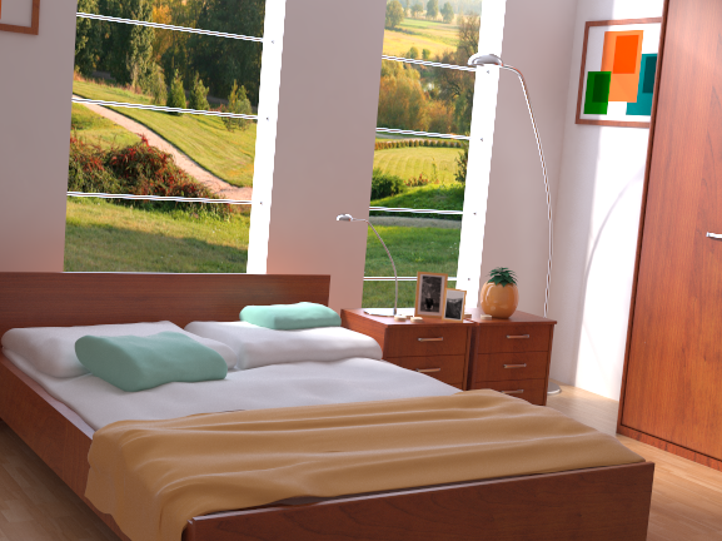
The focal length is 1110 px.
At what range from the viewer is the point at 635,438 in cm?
464

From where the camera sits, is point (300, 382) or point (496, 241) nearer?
point (300, 382)

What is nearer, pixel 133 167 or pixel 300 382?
pixel 300 382

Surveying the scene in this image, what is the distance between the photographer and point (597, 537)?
10.2 ft

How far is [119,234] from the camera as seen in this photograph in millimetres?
6753

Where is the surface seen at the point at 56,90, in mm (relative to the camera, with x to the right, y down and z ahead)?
(-1177, -697, 4373)

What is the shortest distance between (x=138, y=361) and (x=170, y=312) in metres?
0.97

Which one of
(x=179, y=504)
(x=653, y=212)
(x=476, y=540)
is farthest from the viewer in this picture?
(x=653, y=212)

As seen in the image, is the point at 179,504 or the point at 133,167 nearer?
the point at 179,504

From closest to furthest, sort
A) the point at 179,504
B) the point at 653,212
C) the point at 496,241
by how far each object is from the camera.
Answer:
the point at 179,504
the point at 653,212
the point at 496,241

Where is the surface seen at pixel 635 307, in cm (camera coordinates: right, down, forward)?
(116, 16, 466)

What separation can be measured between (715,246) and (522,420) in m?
1.38

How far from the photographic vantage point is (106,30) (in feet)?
21.5

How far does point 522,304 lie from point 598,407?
2.55 feet

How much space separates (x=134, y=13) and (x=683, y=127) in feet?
11.6

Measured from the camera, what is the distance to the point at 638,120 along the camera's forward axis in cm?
526

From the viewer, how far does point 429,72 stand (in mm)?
7266

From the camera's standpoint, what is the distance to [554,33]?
18.4ft

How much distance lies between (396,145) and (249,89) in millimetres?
1025

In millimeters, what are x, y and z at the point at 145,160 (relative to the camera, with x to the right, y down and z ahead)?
(-1293, -660, 6764)

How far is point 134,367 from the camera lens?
3.50 m

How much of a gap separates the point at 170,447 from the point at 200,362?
2.85 feet

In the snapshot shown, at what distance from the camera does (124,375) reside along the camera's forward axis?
11.5 ft
